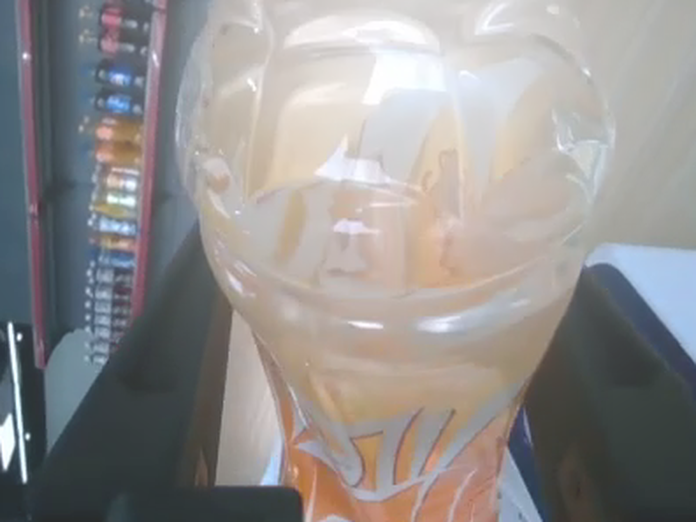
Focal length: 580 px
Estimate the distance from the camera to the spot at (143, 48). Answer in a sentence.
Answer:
The distance from the camera to the spot at (143, 48) is 1.57 metres.
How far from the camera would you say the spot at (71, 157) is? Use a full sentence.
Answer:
The camera's distance to the spot at (71, 157) comes out to 1.75 metres.
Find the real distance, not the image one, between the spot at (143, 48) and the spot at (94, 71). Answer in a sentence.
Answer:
The distance of the spot at (143, 48) from the spot at (94, 71) is about 0.17 metres.
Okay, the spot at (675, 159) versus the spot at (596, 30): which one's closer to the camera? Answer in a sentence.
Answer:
Out of the spot at (675, 159) and the spot at (596, 30), closest to the camera is the spot at (675, 159).
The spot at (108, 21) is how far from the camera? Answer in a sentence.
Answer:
In camera coordinates, the spot at (108, 21) has a depth of 1.53 metres.
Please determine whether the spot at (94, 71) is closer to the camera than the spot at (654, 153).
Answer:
no
